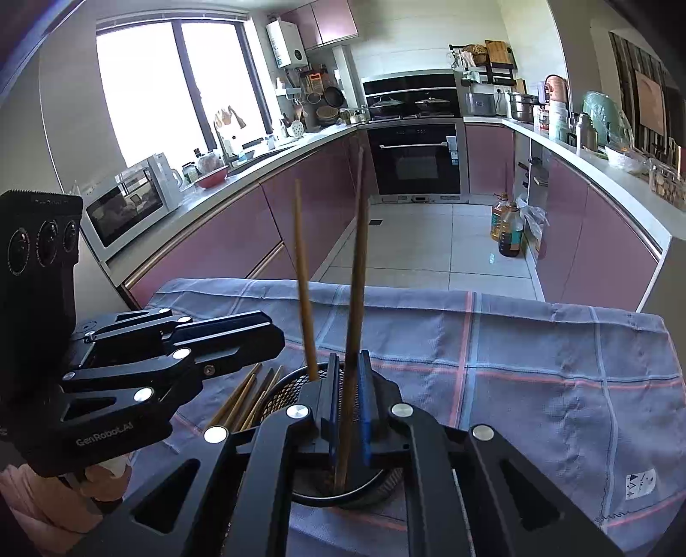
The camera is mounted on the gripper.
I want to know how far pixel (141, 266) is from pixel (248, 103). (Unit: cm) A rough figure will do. About 184 cm.
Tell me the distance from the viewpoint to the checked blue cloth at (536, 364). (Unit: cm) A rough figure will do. About 20 cm.
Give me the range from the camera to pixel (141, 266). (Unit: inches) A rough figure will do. I'd say 23 in.
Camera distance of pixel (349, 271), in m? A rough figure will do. 1.63 m.
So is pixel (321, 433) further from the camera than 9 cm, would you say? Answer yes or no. no
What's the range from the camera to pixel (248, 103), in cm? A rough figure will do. It's about 163 cm away.
